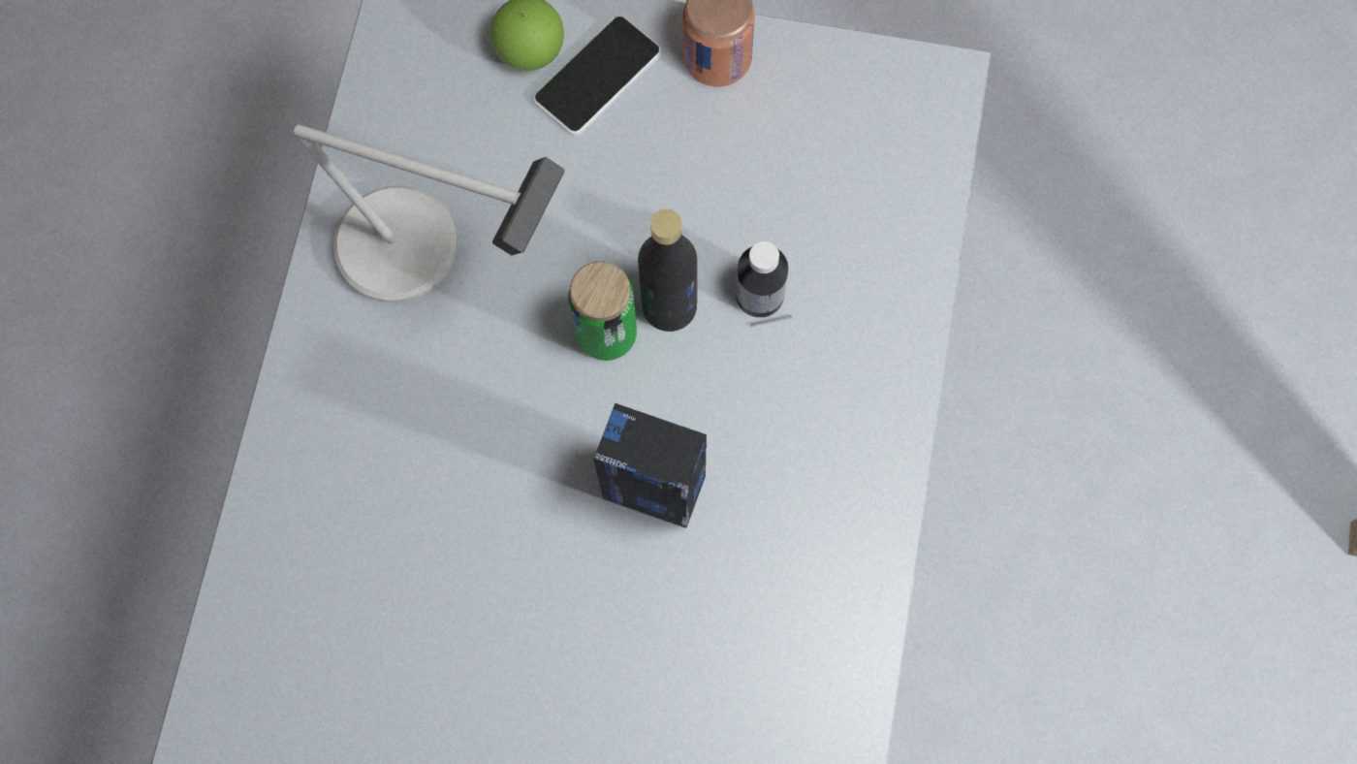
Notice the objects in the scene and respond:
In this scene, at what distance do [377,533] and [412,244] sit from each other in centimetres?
31.8

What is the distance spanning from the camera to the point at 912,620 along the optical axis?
244.9cm

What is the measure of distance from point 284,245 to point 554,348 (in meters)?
1.06

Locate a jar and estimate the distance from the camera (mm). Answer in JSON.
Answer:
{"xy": [717, 40], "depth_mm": 1721}

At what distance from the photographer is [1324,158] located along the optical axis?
266.8cm

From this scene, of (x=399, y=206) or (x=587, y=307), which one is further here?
(x=399, y=206)

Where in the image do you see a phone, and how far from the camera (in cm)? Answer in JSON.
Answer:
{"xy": [597, 75], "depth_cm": 182.0}

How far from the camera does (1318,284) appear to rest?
2.60m

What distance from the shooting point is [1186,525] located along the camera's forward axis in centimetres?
248.8

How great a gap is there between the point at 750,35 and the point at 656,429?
0.49 metres

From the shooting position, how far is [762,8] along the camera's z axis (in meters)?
2.76

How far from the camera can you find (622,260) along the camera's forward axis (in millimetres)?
1762

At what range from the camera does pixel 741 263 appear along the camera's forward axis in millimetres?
1665

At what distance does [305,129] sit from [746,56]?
0.51 meters

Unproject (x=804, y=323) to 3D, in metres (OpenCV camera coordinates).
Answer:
(0.136, -0.064, 1.739)

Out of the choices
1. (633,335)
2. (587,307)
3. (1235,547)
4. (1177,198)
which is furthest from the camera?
(1177,198)

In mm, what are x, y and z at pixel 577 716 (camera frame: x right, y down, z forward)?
(-102, 338, 1618)

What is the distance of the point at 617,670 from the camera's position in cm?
163.1
